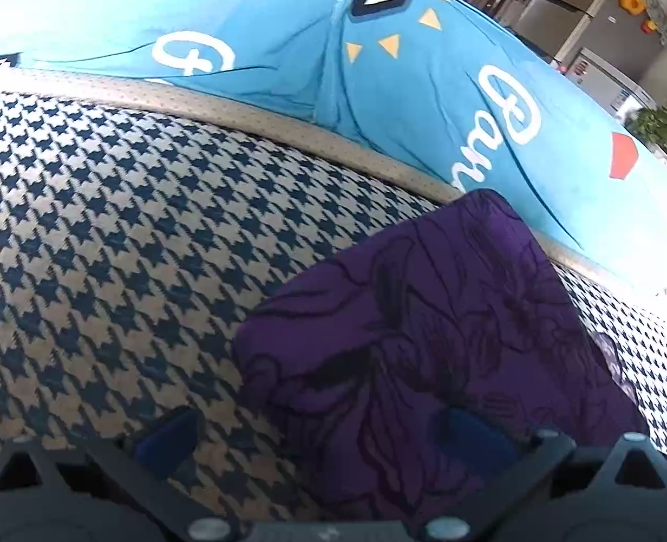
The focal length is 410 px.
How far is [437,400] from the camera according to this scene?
175 mm

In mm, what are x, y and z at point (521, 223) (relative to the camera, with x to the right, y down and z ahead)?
(141, -38, 280)

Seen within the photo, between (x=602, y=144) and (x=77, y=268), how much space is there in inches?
19.75

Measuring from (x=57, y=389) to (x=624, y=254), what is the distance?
1.979 feet

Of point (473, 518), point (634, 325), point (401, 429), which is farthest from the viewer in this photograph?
point (634, 325)

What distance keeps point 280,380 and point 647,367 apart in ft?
1.50

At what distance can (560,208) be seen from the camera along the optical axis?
403mm

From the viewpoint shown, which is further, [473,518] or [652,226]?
[652,226]

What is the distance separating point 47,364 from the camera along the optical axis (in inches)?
6.18

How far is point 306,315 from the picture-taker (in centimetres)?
16.7

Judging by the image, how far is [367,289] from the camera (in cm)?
18.4

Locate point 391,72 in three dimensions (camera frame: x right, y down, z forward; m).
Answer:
(0.051, -0.178, 0.327)

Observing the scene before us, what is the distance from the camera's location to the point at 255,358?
0.16 meters

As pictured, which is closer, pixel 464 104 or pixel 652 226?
pixel 464 104

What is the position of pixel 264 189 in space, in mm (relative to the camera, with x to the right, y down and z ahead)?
(-49, -59, 283)

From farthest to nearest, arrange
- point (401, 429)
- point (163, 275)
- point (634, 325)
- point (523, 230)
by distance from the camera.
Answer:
point (634, 325)
point (523, 230)
point (163, 275)
point (401, 429)

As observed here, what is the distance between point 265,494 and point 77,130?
0.29m

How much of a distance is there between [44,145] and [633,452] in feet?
1.16

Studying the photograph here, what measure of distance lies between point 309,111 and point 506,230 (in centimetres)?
19.5

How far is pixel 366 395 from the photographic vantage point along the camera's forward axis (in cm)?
16.2

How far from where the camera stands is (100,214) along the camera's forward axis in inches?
8.61

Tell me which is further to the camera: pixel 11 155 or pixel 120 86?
pixel 120 86

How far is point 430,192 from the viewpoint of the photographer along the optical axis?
0.36 metres
